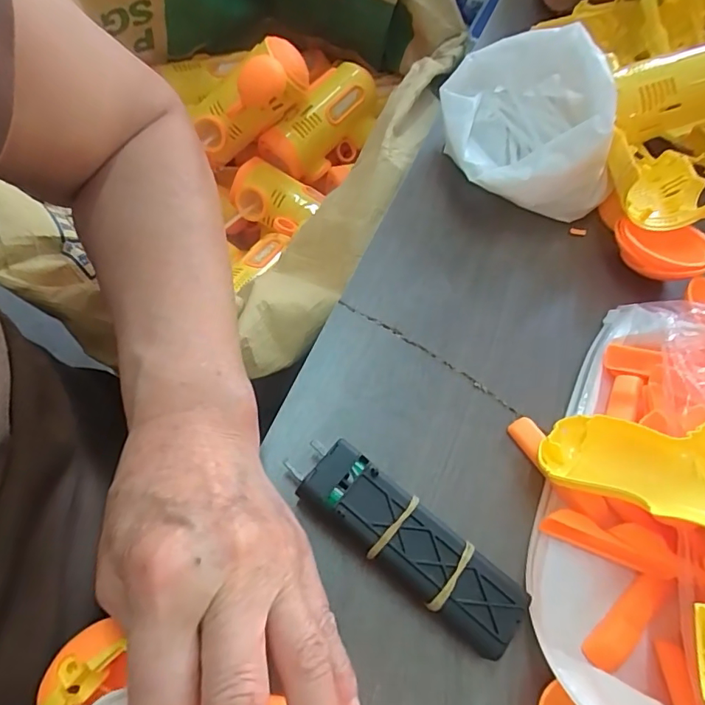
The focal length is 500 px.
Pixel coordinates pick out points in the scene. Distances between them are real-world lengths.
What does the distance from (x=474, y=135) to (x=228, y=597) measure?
12.58 inches

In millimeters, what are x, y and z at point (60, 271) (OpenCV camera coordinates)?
(-200, -56, 344)

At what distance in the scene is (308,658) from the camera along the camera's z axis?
5.96 inches

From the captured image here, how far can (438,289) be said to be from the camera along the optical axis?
309 millimetres

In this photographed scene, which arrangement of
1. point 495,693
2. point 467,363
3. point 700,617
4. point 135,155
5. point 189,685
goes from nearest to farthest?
point 189,685 < point 700,617 < point 495,693 < point 135,155 < point 467,363

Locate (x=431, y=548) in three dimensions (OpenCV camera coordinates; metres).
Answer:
(0.035, 0.086, 0.220)

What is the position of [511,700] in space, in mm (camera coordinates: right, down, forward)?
(68, 148, 213)

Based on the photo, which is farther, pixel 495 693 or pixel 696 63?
pixel 696 63

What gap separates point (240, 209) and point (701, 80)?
39.0cm

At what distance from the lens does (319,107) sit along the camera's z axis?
20.47 inches

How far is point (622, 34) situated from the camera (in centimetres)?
43.7

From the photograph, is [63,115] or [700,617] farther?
[63,115]

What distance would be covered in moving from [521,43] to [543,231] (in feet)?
0.435

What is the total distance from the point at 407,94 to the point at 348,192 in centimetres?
10.1

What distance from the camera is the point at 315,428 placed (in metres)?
0.260

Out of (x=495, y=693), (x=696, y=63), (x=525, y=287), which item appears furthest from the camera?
(x=696, y=63)

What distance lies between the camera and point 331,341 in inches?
11.43

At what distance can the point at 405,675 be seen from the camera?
0.211 m

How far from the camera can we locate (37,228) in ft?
1.144

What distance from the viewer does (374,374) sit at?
0.281m

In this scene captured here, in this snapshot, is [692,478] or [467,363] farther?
[467,363]

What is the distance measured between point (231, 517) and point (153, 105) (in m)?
0.218

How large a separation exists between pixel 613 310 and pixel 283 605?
0.262 meters
